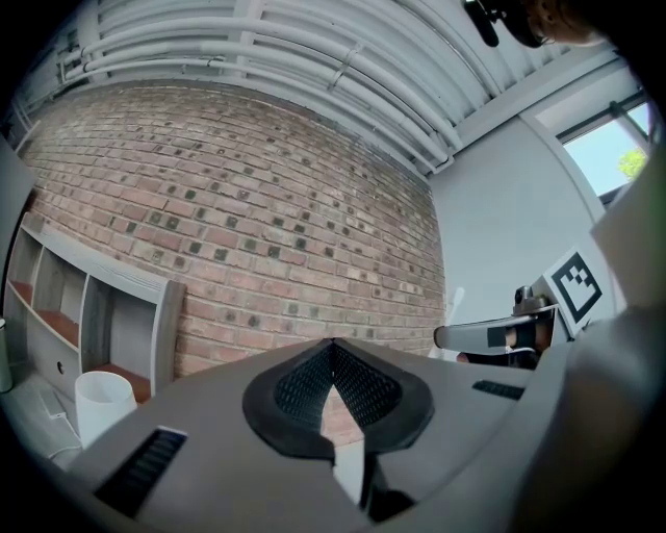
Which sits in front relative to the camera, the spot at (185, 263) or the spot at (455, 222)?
The spot at (185, 263)
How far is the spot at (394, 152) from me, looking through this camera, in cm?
111.4 centimetres
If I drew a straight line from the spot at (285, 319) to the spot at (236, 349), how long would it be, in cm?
17.8 centimetres
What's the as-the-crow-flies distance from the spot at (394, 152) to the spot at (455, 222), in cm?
76.2 centimetres
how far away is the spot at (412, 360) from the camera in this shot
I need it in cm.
7.3 centimetres
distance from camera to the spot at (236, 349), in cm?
39.8 centimetres
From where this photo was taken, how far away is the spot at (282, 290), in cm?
50.1 centimetres
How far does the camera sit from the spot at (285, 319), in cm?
48.6 centimetres
